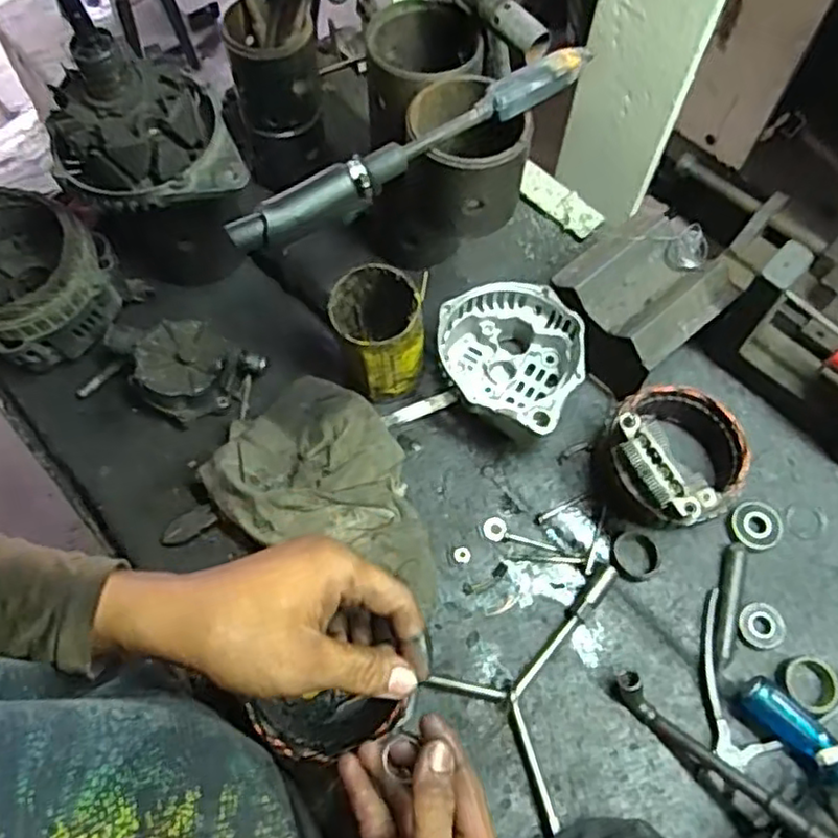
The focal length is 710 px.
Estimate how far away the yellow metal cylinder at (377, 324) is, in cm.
63.1
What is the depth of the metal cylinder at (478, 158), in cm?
52.8
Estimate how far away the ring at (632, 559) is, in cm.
58.6
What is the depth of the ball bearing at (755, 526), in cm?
60.0
